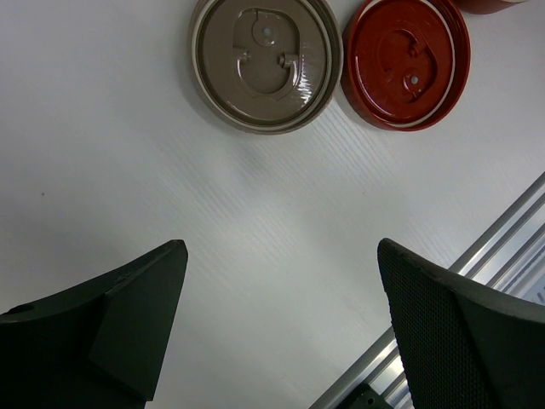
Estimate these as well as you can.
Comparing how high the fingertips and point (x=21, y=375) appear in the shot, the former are higher.
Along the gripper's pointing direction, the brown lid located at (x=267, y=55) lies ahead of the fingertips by 0.166 m.
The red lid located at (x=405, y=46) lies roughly 0.229 m from the fingertips.
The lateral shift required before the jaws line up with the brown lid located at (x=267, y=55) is 0.009 m to the left.
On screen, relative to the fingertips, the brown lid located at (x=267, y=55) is higher.
